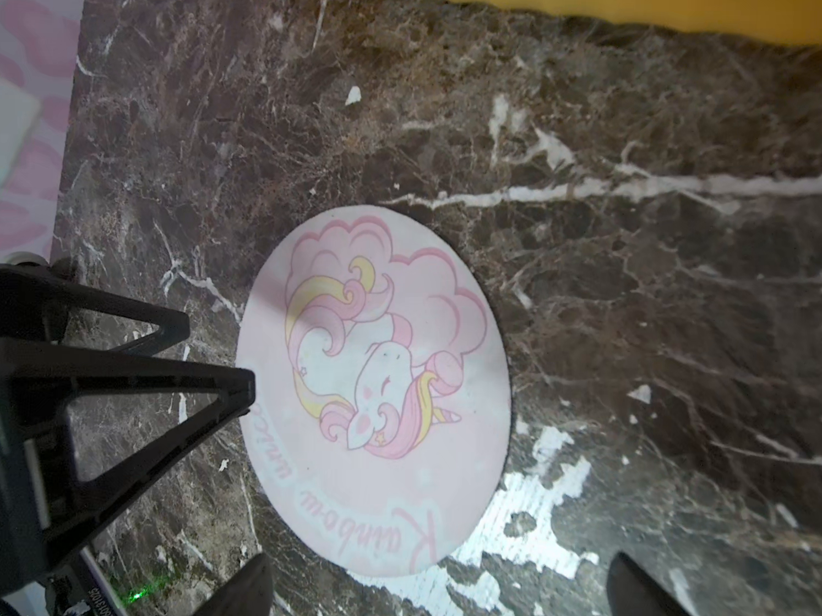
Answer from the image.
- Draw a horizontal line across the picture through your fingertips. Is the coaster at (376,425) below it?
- No.
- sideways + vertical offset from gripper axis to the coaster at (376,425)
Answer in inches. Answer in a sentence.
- Go 1.4 in left and 1.6 in down.
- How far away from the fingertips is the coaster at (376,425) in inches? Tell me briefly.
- Looks like 4.0 in.
